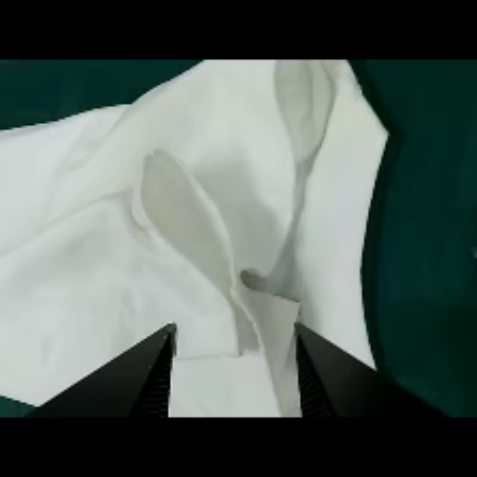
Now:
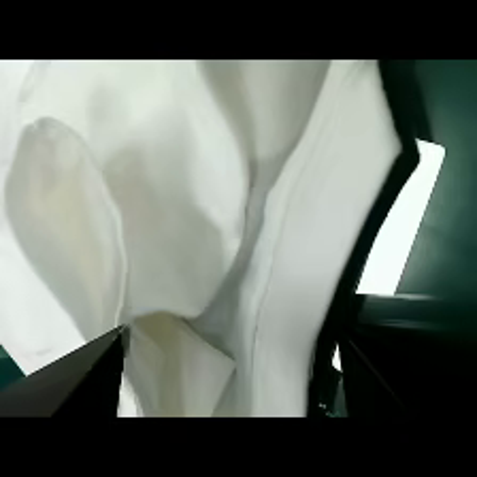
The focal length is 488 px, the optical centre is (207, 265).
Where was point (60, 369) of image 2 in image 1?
on the gripper
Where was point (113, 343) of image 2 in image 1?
on the gripper
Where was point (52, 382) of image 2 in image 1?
on the gripper
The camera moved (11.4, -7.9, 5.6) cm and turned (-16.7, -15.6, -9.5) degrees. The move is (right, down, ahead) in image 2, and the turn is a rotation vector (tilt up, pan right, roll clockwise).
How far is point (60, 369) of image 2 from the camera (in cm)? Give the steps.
Same point in image 1: it moves with the camera, so can't triangulate
Depth by eye ≈ 12.8 cm
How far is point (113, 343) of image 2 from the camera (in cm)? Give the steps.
Same point in image 1: it moves with the camera, so can't triangulate
Depth by eye ≈ 15.1 cm
